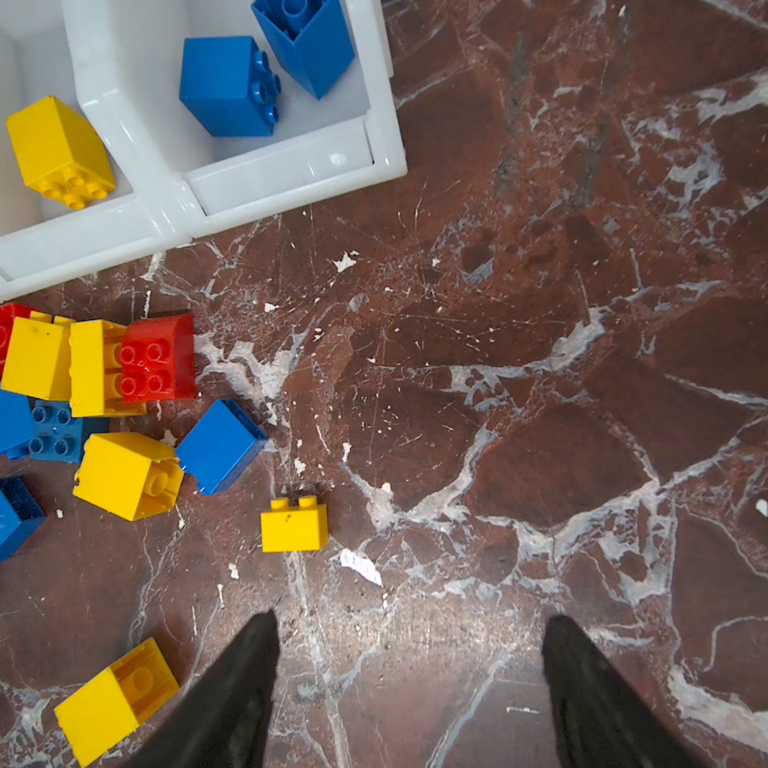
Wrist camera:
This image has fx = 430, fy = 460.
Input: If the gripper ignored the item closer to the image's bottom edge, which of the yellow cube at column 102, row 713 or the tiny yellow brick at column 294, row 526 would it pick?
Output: the tiny yellow brick
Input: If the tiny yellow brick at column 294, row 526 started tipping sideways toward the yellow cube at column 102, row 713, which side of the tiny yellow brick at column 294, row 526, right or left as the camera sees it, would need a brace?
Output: left
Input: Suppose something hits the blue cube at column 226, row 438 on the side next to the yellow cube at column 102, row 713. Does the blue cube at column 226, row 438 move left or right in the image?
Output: right
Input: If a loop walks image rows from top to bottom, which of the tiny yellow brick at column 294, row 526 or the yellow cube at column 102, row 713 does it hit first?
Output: the tiny yellow brick
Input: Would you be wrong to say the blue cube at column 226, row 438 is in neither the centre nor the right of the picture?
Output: no
